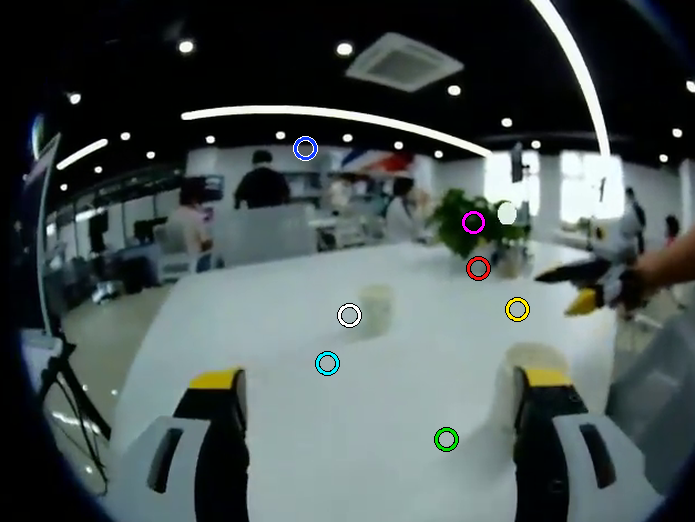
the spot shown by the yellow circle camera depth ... 46.8 centimetres
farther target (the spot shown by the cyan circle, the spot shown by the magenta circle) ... The spot shown by the magenta circle
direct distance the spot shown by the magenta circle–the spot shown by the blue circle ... 513.4 centimetres
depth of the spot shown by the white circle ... 52.9 centimetres
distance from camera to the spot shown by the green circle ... 19.1 centimetres
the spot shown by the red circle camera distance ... 79.1 centimetres
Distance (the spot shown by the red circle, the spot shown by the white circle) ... 55.9 centimetres
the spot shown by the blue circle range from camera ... 496.7 centimetres
